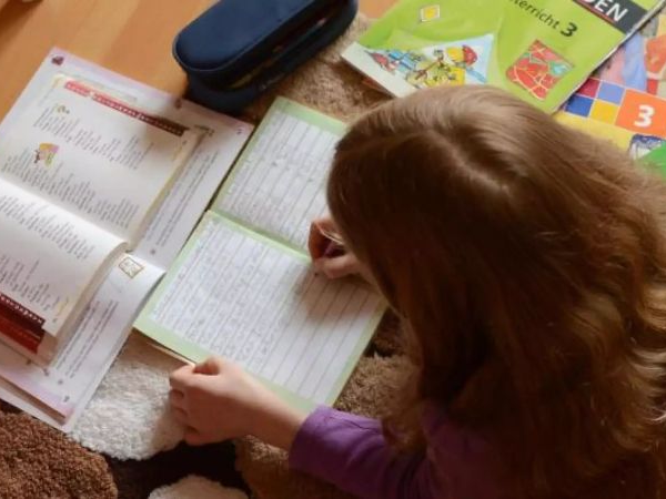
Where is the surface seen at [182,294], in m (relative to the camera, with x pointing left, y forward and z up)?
(0.14, 0.86, -0.04)

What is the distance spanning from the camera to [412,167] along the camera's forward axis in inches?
19.2

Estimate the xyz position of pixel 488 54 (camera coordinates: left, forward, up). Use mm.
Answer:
(-153, 903, 191)

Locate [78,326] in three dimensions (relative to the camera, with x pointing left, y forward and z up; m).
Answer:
(0.23, 0.85, -0.07)

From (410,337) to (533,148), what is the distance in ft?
0.49

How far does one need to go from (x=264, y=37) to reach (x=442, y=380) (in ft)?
1.42

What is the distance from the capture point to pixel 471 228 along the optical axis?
1.56 ft

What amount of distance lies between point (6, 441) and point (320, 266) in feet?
1.03

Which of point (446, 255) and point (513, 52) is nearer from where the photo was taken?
point (446, 255)

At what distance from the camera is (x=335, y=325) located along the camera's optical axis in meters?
0.84

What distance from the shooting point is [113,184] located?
0.90 meters

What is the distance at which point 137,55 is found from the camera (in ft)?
3.14

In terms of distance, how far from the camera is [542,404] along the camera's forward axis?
0.54m

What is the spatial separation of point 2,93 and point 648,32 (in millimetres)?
646

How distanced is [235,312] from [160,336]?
0.07m

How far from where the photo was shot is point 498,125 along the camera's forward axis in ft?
1.59

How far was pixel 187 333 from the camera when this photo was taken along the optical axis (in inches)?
33.4

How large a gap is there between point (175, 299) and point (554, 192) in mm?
462

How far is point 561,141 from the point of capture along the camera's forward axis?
507mm

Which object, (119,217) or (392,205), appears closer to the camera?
(392,205)

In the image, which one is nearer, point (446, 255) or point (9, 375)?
point (446, 255)
